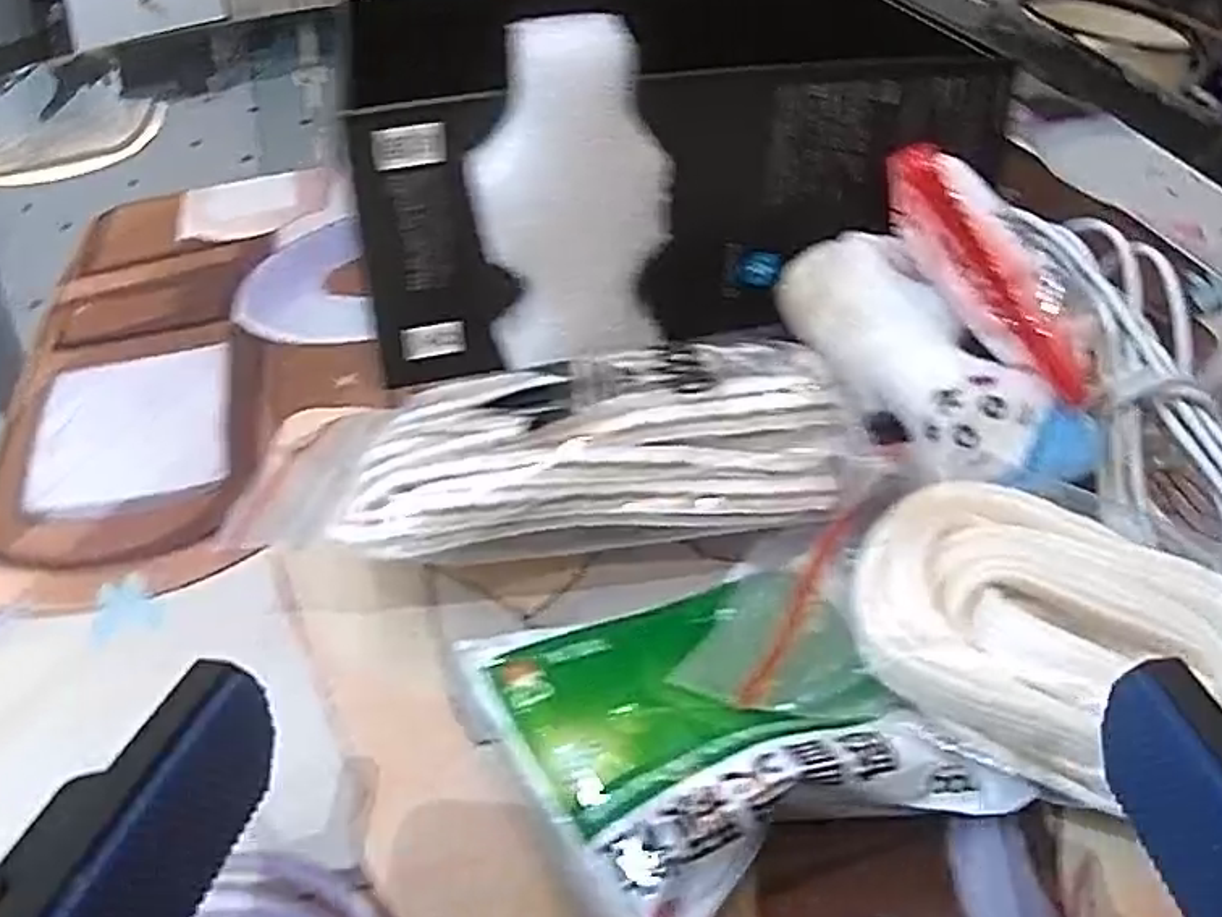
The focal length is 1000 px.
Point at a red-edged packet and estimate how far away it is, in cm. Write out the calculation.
Location: (952, 227)
Opposite edges: (902, 149), (1072, 404)
Apparent span = sqrt((1072 - 902)^2 + (404 - 149)^2) = 306 px
Actual span: about 6.5 cm
Distance from the camera = focal length * actual span / apparent span = 1000 * 6.5 / 306 = 21.2 cm
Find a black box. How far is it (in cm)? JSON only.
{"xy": [781, 80], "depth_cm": 23.2}
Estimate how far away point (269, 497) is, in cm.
21.3
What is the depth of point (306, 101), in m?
0.443
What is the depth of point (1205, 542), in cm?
20.6
